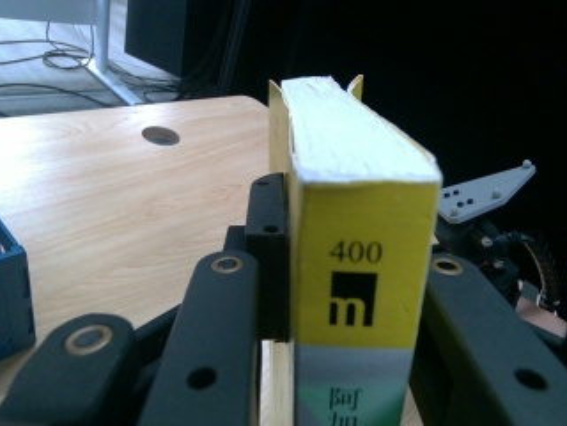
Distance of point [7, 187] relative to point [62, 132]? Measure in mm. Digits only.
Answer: 117
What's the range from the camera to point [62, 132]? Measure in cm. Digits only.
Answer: 45.6
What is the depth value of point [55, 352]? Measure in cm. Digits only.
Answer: 5.6
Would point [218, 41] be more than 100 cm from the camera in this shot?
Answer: Yes
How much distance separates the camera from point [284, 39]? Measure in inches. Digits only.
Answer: 61.4
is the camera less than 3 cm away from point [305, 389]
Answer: No
